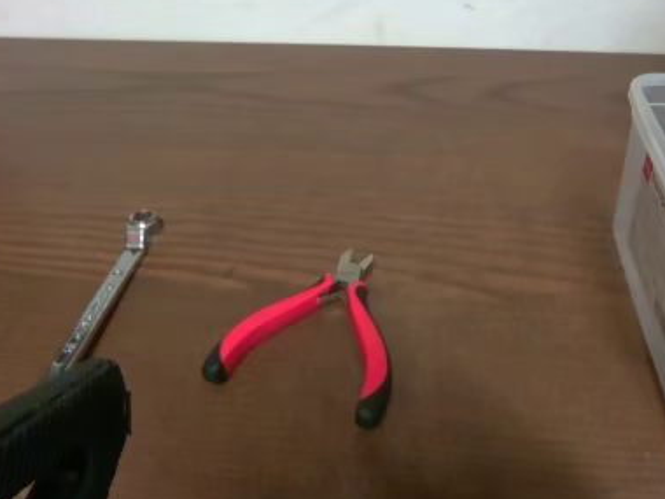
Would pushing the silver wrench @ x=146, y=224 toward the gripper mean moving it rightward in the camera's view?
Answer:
yes
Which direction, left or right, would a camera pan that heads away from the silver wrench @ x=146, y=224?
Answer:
right
